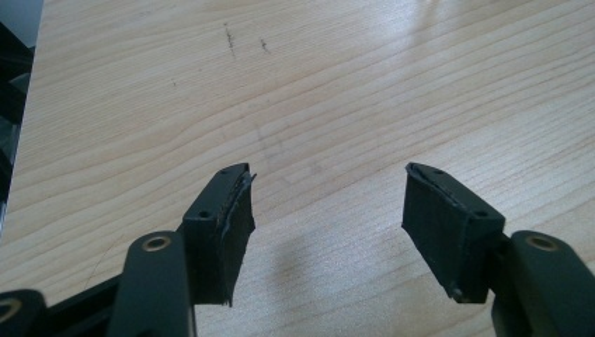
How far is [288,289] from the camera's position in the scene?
125mm

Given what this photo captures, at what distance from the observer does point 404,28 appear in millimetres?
189

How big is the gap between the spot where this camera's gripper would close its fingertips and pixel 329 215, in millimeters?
29

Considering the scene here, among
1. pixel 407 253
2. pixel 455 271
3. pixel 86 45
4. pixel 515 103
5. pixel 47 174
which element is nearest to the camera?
pixel 455 271

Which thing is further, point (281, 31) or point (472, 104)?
point (281, 31)

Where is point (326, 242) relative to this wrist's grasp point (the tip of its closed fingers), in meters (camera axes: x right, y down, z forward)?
(0.003, 0.024, 0.019)

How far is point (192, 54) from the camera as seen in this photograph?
210mm

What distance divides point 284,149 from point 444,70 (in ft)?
0.326

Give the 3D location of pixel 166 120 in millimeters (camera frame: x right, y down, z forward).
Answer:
(-80, -30, 184)

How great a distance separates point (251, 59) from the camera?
198mm

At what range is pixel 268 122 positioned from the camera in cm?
17.0

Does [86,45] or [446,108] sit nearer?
[446,108]

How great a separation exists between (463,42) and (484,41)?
0.011 metres

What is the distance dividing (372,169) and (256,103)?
0.079 m

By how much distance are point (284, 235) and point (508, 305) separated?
0.292 ft

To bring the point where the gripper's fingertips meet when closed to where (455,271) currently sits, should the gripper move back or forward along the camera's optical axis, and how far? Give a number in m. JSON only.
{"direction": "back", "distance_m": 0.039}

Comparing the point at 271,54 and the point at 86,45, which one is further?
the point at 86,45

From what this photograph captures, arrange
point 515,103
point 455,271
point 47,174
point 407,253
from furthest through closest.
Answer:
1. point 47,174
2. point 515,103
3. point 407,253
4. point 455,271

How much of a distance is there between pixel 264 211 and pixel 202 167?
0.146 feet

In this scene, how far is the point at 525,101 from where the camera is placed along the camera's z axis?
0.151 m

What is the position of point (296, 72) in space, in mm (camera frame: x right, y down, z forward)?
(-1, -59, 186)

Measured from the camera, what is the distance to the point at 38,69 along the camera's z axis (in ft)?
0.759

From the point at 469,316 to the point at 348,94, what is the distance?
0.118m

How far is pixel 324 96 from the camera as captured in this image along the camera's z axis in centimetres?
17.3

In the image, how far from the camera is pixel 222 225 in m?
0.074

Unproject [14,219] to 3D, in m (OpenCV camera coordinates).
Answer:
(-0.155, 0.028, 0.166)

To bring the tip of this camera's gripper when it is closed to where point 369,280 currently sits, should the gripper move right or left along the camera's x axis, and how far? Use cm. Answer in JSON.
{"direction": "right", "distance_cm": 1.9}
